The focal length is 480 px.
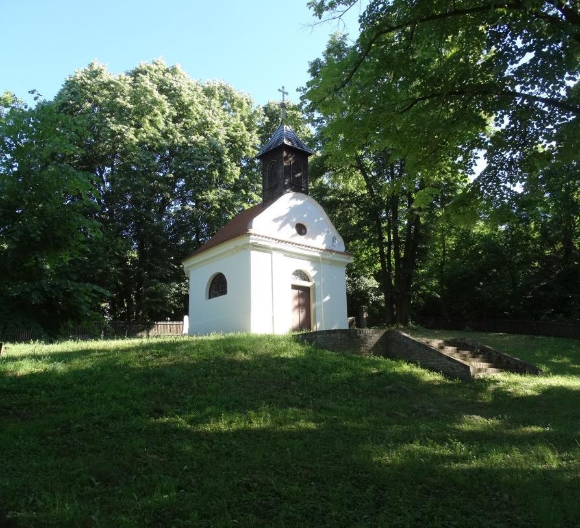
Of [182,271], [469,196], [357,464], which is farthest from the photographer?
[182,271]

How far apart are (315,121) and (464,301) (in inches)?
628

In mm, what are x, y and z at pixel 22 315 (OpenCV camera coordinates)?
(-3830, 744, 6824)

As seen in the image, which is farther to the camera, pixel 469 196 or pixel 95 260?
pixel 95 260

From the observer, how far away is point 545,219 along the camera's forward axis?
92.2 feet

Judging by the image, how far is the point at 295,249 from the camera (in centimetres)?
1958

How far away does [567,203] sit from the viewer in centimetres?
2458

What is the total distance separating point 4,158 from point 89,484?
4884mm

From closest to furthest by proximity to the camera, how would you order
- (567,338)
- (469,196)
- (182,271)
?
1. (469,196)
2. (567,338)
3. (182,271)

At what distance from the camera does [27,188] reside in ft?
23.1

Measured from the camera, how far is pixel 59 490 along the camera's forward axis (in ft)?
17.5

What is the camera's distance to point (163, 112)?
2967cm

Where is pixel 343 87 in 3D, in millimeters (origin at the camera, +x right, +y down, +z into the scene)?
(1015, -3366, 9086)

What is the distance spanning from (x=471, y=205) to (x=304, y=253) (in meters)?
10.6

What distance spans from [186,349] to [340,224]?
16.4 metres

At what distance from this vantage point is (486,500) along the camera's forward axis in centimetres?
535

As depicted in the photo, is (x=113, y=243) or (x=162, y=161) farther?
(x=162, y=161)

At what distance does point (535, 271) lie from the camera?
2898 centimetres

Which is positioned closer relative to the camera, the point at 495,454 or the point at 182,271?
the point at 495,454

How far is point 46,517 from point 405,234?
27.0 m

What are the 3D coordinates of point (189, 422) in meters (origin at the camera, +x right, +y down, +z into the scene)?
(-1.67, 2.63, 7.90)

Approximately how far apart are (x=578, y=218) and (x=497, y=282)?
576cm

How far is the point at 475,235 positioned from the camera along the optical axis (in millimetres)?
33469
